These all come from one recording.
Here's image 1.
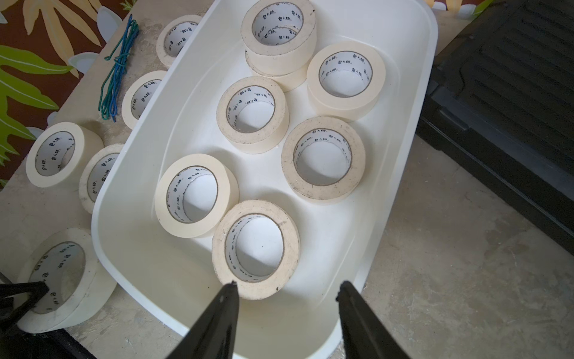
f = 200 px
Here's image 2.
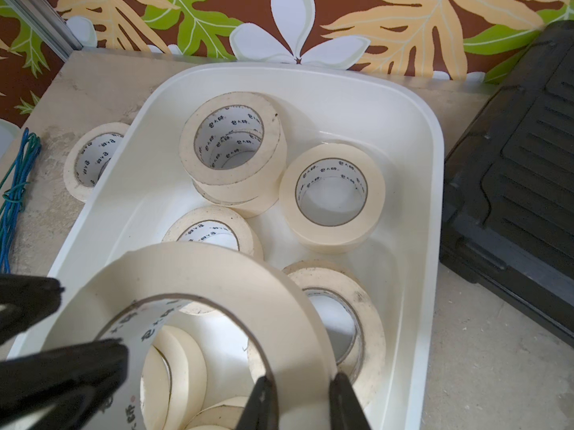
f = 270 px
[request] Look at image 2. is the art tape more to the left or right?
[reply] Left.
